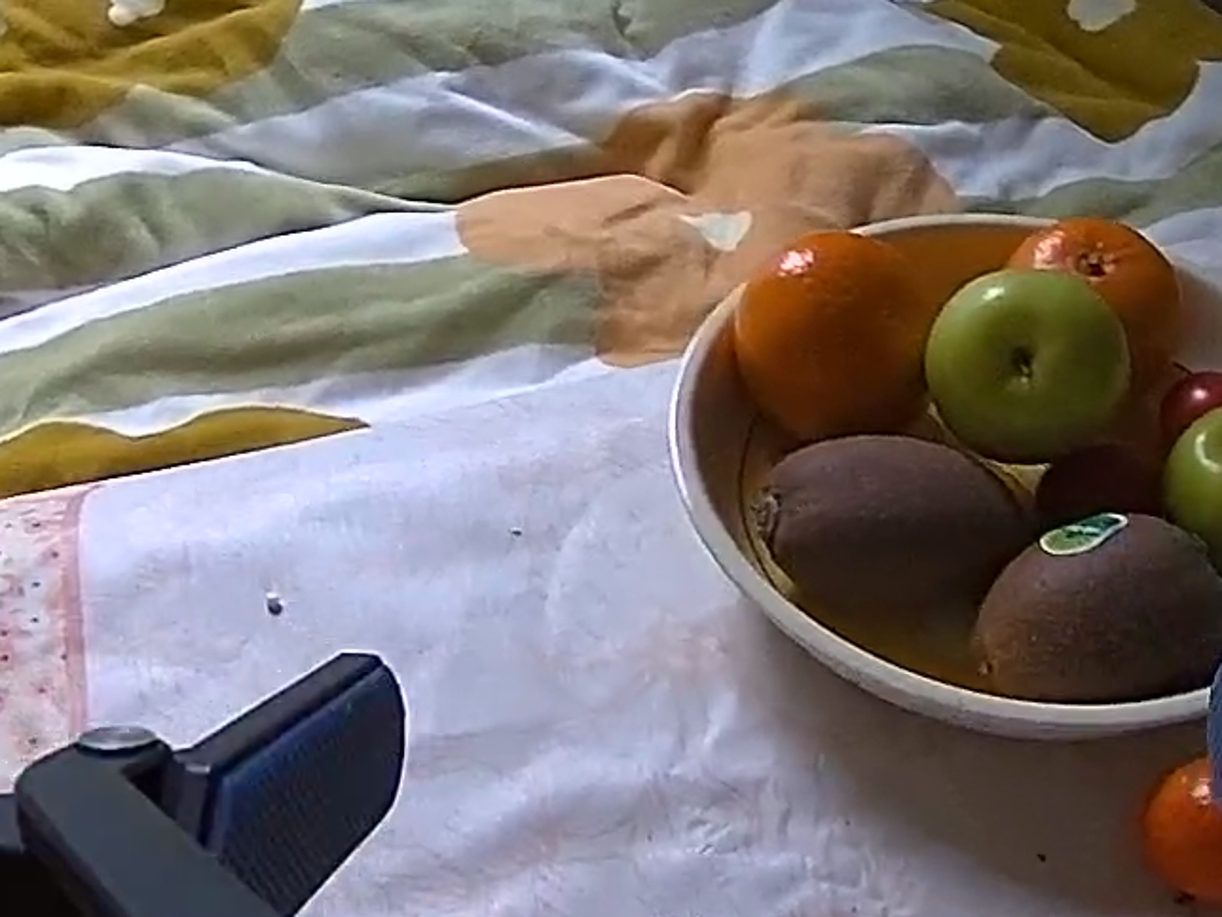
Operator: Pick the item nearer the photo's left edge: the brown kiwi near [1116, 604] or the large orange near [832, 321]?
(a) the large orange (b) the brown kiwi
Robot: (a) the large orange
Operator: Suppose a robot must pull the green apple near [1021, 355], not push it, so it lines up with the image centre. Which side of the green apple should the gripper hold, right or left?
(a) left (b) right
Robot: (a) left
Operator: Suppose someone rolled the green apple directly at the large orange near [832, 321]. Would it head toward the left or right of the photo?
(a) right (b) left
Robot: (b) left
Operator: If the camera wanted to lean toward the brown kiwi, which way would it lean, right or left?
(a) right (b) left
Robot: (a) right
